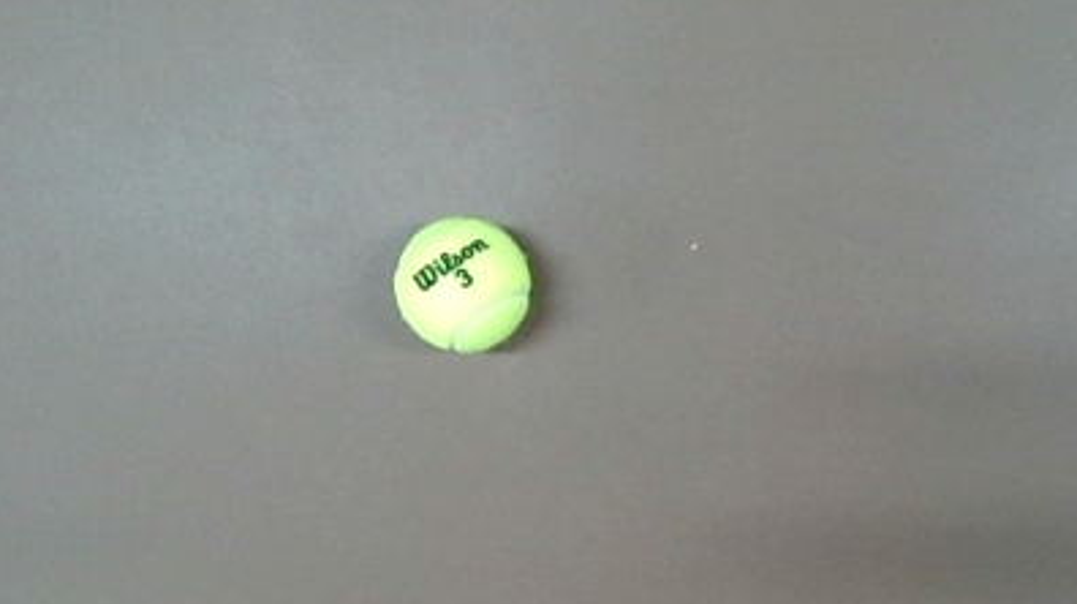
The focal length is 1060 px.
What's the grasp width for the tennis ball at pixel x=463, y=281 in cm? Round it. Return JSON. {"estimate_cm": 7}
